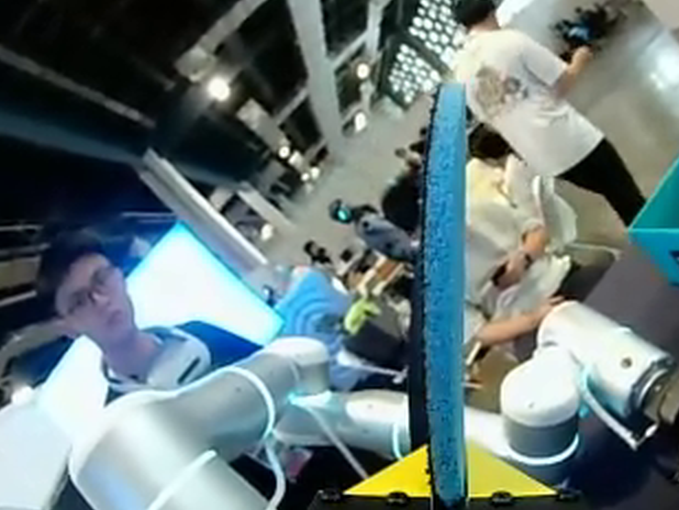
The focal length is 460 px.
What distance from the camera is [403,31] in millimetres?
7419

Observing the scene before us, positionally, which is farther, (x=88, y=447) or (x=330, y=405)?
(x=330, y=405)

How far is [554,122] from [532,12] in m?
5.678

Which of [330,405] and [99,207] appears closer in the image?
[330,405]

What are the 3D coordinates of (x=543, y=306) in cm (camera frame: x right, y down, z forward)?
(67.9, 17.3, 143.4)

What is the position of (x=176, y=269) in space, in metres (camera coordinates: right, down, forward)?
(-0.688, 0.052, 1.861)

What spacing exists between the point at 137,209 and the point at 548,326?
7161 mm

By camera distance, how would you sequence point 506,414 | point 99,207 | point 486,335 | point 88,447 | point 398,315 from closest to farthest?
point 88,447
point 506,414
point 486,335
point 398,315
point 99,207

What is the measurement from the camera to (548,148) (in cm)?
205.4

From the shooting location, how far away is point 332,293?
3.284 metres

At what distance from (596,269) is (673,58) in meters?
4.387

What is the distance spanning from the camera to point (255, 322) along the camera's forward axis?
75.47 inches

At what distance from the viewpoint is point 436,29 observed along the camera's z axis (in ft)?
23.705

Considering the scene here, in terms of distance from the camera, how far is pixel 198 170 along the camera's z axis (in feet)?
24.722

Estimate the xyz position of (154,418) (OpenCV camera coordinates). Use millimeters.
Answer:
(-165, 134, 359)

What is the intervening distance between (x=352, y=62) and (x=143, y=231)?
14.507ft

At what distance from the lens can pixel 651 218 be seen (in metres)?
0.681

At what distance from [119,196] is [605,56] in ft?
25.584

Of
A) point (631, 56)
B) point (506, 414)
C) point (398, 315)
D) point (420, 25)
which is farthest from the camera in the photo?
point (420, 25)

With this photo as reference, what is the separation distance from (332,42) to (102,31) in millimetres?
4129

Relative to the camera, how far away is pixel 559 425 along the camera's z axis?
460 mm

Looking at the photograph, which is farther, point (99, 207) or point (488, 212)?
point (99, 207)

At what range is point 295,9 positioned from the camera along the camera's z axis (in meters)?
6.163
